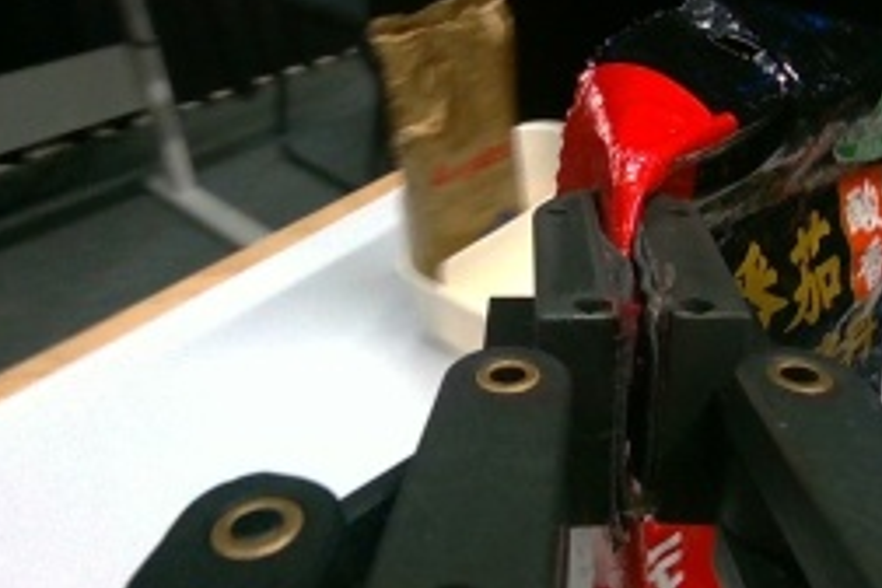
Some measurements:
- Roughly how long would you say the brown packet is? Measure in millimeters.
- About 131 mm.
